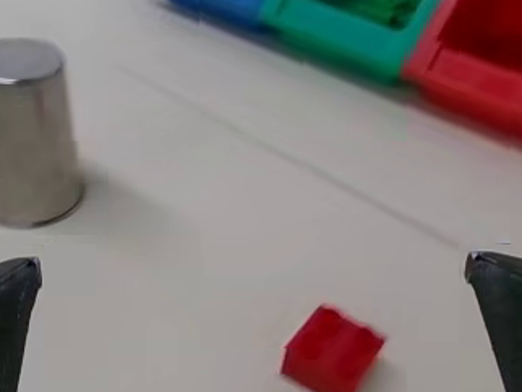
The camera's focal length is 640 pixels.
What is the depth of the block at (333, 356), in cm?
23.9
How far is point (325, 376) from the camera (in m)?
0.25
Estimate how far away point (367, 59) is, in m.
0.43
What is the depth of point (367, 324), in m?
0.29
